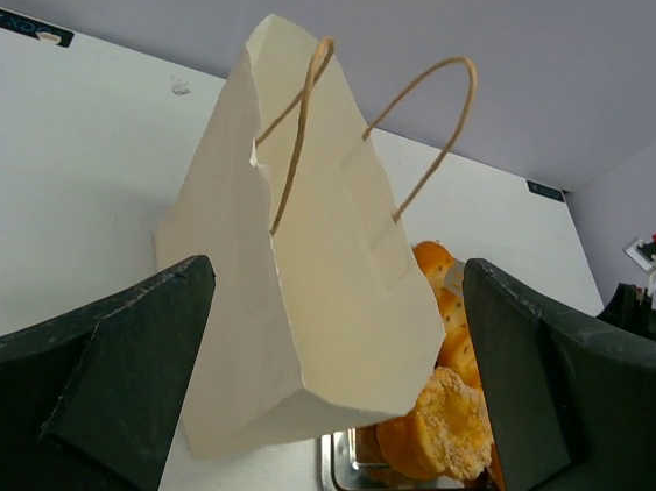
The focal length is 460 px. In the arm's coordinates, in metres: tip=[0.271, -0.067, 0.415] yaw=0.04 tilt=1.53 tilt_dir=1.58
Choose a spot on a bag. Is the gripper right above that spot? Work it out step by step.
Bag: pixel (293, 362)
Spot straight below the gripper: (151, 451)
Error right in the image ≈ 0.027 m
Error up in the image ≈ 0.005 m
Image right, in the arm's axes = (cos(yaw), sin(yaw)) = (cos(0.04), sin(0.04)) = (0.999, 0.040)
Image up, in the arm's axes = (-sin(yaw), cos(yaw)) = (-0.040, 0.999)
Move = error right * image right + error up * image up = 0.027 * (0.999, 0.040) + 0.005 * (-0.040, 0.999) = (0.027, 0.006) m
Target = tip + move = (0.271, -0.067) + (0.027, 0.006) = (0.298, -0.061) m
Length of the move = sqrt(0.027^2 + 0.006^2) = 0.028 m
Lined up (within 0.02 m)? 0.028 >= 0.02, so no
